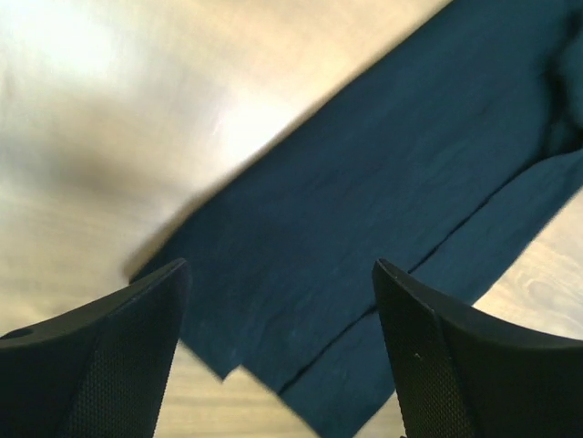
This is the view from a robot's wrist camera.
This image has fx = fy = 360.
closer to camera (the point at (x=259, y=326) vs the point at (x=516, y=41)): point at (x=259, y=326)
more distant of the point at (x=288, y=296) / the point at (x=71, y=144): point at (x=288, y=296)
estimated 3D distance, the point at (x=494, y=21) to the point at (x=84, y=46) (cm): 29
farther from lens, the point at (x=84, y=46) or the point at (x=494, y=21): point at (x=494, y=21)
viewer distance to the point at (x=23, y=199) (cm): 17
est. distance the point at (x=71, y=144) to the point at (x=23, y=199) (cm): 3
